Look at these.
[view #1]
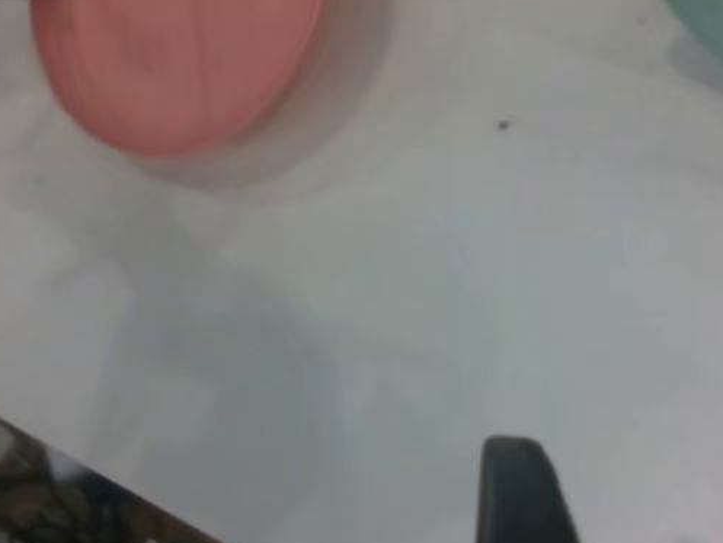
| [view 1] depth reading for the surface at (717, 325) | 14.7 inches |
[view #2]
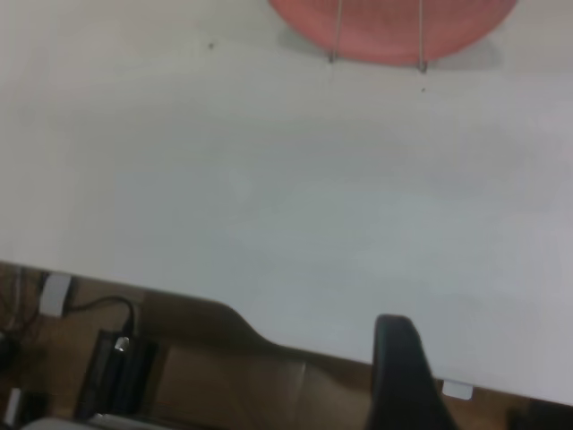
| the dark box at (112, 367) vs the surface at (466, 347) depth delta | 23.4 inches |
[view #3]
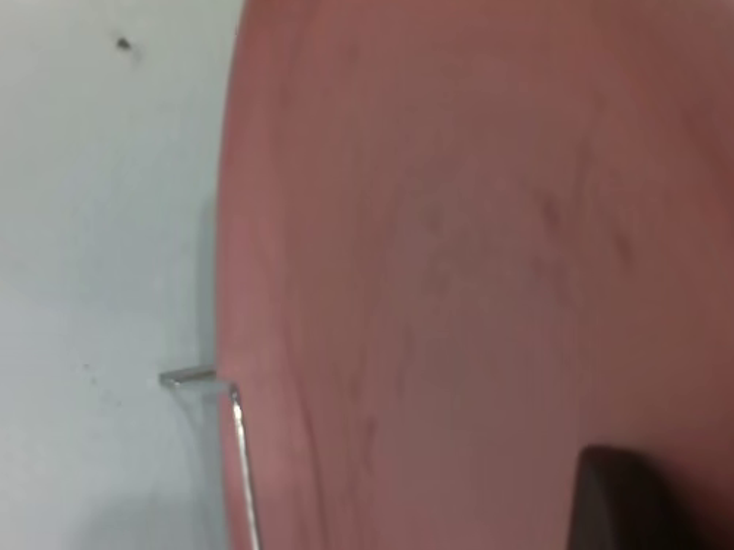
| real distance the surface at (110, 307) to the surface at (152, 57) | 3.6 inches |
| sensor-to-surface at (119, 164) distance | 11.9 inches |
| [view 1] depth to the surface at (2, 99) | 22.5 inches |
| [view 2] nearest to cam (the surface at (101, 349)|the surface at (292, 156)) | the surface at (292, 156) |
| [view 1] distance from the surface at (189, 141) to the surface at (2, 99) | 7.6 inches |
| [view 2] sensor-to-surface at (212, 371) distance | 41.9 inches |
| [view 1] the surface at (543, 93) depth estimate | 17.0 inches |
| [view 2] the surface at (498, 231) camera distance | 17.0 inches |
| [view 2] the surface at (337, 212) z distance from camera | 17.9 inches |
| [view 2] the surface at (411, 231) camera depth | 17.4 inches |
